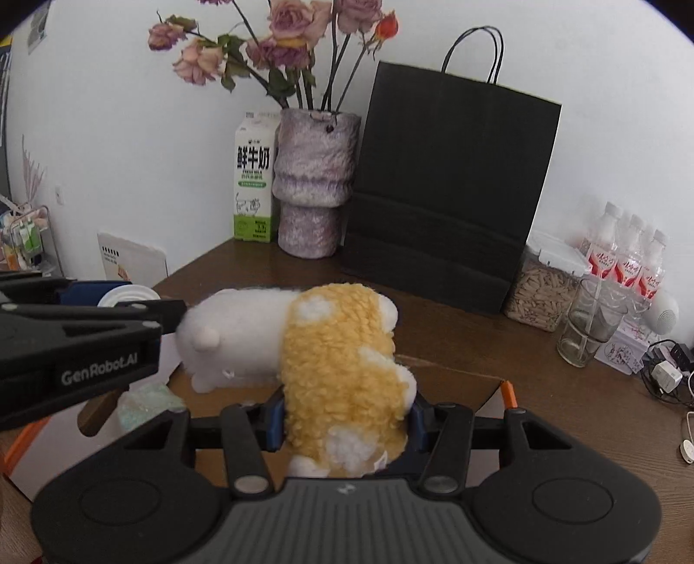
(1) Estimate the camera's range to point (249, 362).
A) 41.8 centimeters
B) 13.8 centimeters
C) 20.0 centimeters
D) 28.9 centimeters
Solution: B)
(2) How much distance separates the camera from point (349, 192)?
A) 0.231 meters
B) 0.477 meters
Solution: B)
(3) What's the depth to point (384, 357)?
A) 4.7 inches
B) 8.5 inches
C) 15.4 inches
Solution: A)
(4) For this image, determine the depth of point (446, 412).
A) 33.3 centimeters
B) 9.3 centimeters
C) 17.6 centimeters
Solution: B)
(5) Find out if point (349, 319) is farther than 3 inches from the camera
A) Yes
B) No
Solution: A)
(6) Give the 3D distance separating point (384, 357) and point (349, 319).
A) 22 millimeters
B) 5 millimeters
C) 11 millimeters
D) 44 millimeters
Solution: A)
